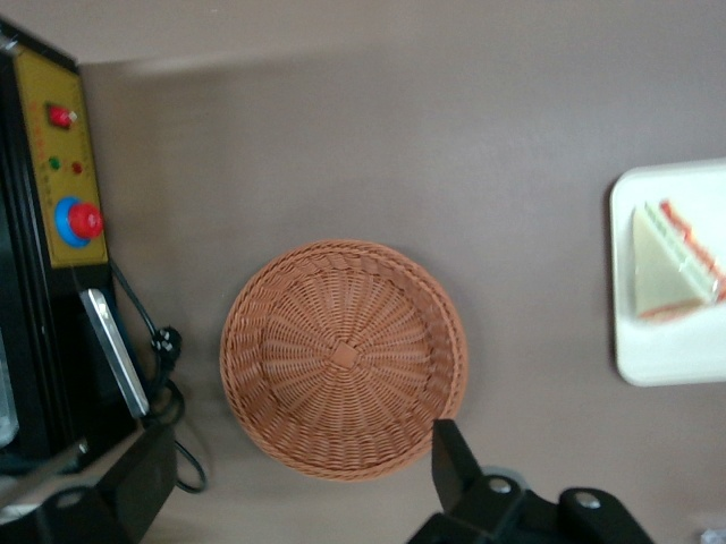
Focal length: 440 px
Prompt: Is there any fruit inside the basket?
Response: No, it's empty.

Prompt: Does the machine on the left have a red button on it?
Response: Yes, there is a round red button with a blue ring on its yellow panel.

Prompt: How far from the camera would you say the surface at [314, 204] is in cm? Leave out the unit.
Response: 55.4

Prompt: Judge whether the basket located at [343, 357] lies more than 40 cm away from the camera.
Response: yes

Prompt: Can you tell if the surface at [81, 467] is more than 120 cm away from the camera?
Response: no

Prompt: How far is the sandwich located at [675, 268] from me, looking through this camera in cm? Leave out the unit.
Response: 48.7

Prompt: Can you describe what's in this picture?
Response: A round woven basket sits on a grey surface between a black machine with a yellow control panel and a white tray holding a sandwich wedge, with dark gripper parts along the bottom edge.

